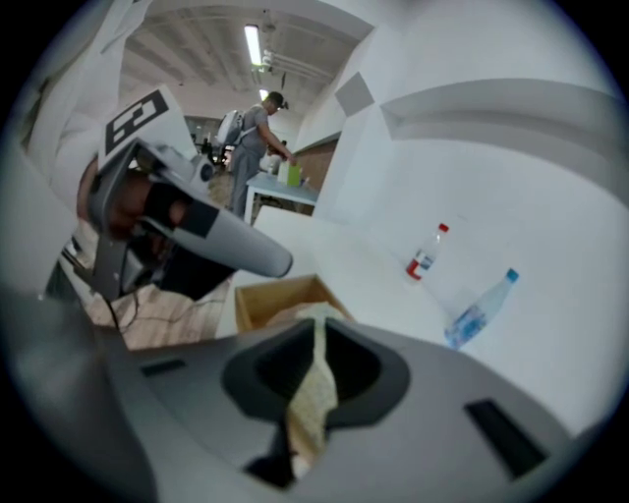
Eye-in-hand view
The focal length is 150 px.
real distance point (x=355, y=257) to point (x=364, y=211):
51.5cm.
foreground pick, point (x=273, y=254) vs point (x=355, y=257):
Point (x=273, y=254).
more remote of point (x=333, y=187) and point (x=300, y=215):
Point (x=333, y=187).
